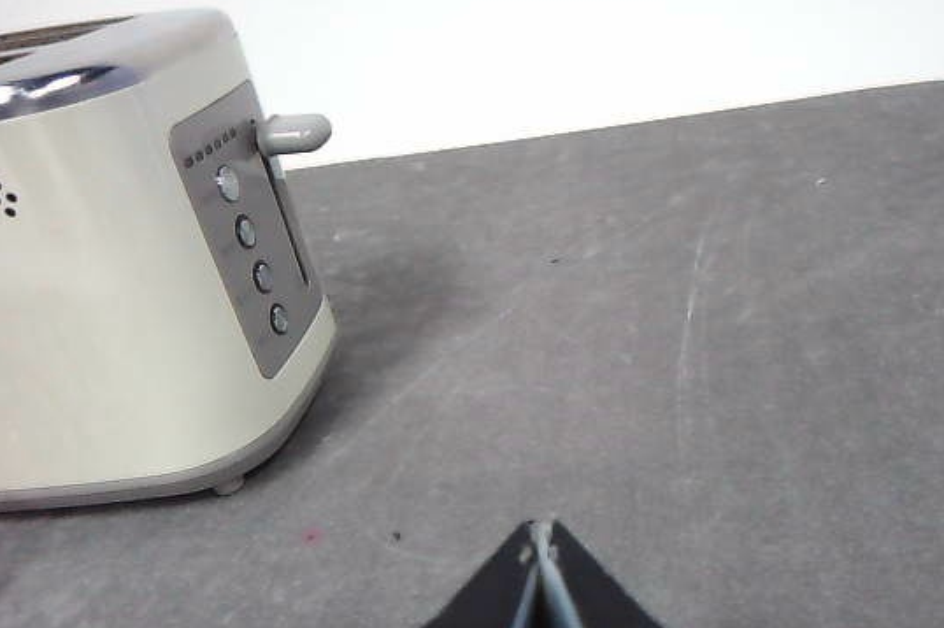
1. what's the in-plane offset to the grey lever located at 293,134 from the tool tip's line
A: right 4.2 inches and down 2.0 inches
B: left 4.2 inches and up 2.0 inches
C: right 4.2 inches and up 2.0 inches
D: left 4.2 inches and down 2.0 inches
B
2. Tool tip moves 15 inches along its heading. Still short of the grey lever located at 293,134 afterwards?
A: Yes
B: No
B
